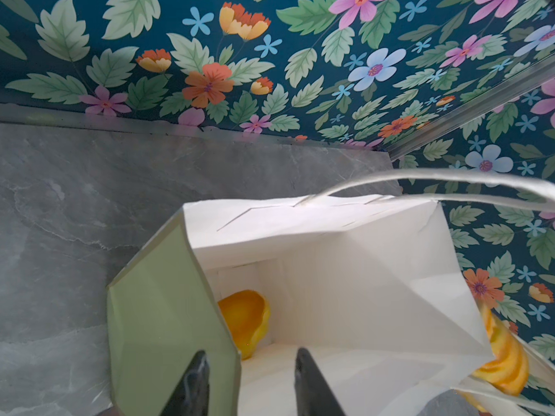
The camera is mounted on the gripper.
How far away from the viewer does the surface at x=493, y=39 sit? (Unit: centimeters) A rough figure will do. about 49 cm
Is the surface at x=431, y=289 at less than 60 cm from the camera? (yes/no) yes
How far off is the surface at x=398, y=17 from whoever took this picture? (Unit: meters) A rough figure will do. about 0.38 m
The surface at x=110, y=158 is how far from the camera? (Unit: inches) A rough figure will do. about 14 in
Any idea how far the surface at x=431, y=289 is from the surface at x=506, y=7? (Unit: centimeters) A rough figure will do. about 42 cm
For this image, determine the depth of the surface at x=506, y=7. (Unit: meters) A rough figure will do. about 0.42 m
